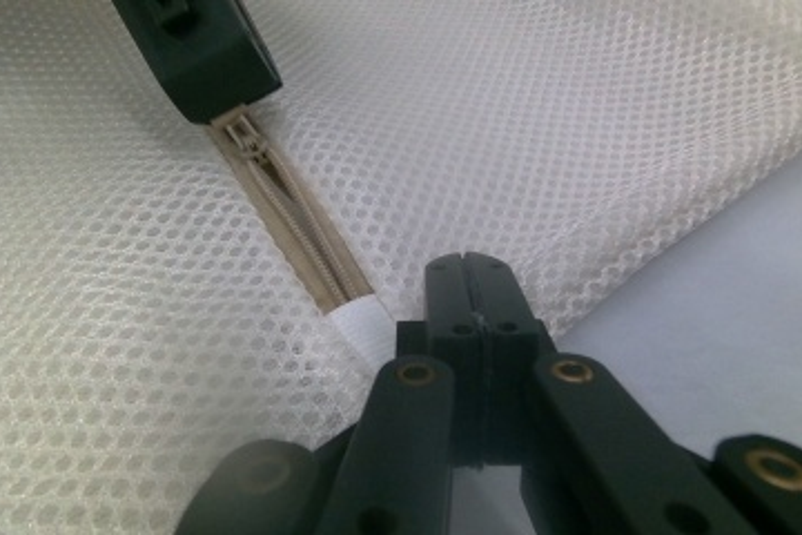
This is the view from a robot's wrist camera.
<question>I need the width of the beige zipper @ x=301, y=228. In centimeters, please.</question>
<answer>1.3</answer>
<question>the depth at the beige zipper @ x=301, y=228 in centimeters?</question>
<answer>10.9</answer>
